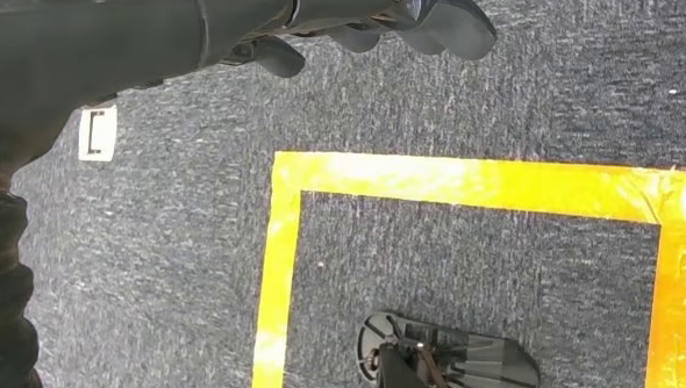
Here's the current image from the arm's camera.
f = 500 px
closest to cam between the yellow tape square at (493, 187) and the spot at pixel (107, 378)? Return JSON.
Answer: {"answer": "yellow tape square at (493, 187)"}
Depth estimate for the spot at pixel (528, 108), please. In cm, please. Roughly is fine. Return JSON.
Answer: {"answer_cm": 64}
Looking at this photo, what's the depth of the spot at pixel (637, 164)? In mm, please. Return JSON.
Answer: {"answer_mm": 570}
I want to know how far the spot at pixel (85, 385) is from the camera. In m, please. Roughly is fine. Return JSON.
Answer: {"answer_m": 1.11}
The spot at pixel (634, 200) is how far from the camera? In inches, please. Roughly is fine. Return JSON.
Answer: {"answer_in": 22}
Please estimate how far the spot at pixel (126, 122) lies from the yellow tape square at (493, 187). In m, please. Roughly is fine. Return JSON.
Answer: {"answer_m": 0.80}
